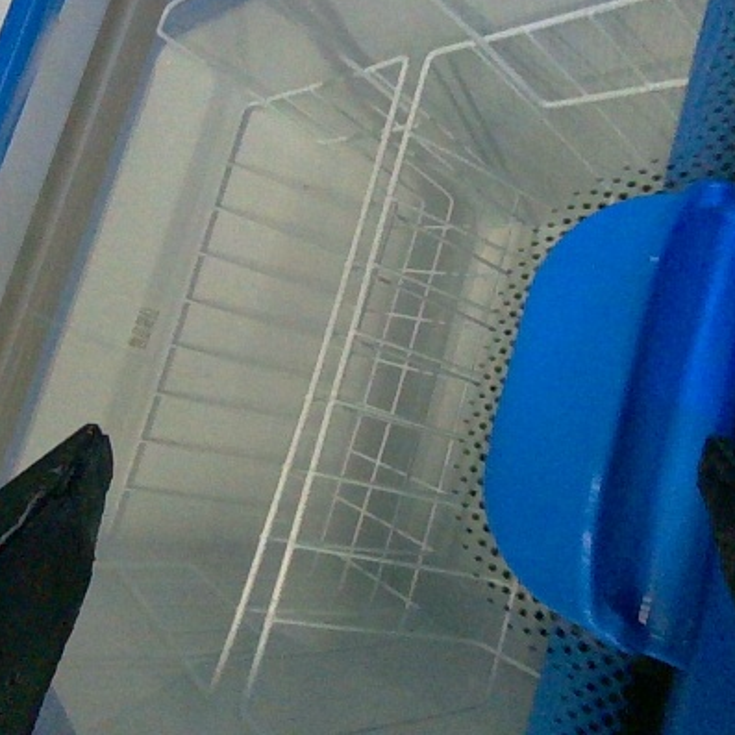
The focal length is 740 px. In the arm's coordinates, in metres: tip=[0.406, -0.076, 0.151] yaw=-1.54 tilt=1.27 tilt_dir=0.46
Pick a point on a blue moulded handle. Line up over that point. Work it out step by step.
Blue moulded handle: pixel (615, 419)
Going straight down, the gripper lands at: (549, 497)
Gap right in the image ≈ 0.014 m
Gap up in the image ≈ 0.010 m
Image right, in the arm's axes = (cos(yaw), sin(yaw)) = (cos(-1.54), sin(-1.54)) = (0.031, -1.000)
Image up, in the arm's axes = (-sin(yaw), cos(yaw)) = (1.000, 0.031)
Move = gap right * image right + gap up * image up = 0.014 * (0.031, -1.000) + 0.010 * (1.000, 0.031) = (0.010, -0.014) m
New position = tip + move = (0.406, -0.076) + (0.010, -0.014) = (0.416, -0.090) m
Length of the move = sqrt(0.010^2 + (-0.014)^2) = 0.017 m
Already lined up (within 0.02 m)? 0.017 < 0.02, so yes
